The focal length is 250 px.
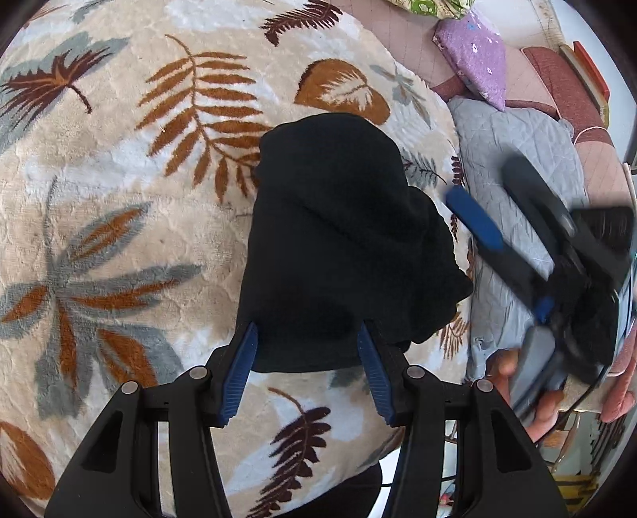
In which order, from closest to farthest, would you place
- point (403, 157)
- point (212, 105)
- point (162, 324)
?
1. point (162, 324)
2. point (212, 105)
3. point (403, 157)

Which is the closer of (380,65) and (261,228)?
(261,228)

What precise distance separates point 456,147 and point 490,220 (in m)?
0.42

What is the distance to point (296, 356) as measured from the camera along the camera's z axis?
13.6cm

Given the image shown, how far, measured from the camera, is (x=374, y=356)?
0.294 feet

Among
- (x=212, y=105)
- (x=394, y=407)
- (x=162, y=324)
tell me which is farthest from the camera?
(x=212, y=105)

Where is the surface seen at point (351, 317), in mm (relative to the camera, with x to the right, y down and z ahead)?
(27, 33, 141)

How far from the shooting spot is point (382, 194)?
13.6cm

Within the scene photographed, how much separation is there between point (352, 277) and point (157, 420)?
0.401 ft

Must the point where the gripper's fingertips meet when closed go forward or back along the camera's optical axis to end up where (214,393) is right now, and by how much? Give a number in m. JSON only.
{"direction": "back", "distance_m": 0.062}

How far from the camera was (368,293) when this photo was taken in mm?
146

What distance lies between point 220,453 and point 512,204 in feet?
1.87

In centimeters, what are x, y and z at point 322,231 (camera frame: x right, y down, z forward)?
(0.9, -1.7, 13.6)

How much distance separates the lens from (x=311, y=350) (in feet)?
0.45

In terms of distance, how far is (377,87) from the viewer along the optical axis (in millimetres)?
281

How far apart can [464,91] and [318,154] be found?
583mm

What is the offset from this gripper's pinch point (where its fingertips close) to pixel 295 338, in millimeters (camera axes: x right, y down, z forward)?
(-6, 8, 1)

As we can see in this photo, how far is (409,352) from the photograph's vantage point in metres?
0.25

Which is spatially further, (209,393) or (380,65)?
(380,65)

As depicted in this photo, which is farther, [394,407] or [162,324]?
[162,324]

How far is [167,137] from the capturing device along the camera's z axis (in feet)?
0.43

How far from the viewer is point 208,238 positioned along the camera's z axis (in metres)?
0.15

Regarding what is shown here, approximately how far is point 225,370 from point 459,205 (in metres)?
0.16

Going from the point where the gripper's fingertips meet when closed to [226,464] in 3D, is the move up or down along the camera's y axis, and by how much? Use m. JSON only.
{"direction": "down", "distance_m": 0.115}

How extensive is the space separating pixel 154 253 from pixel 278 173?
0.287 ft

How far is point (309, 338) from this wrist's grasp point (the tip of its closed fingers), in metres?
0.01

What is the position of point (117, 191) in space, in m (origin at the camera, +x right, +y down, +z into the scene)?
(-0.115, -0.043, 0.112)
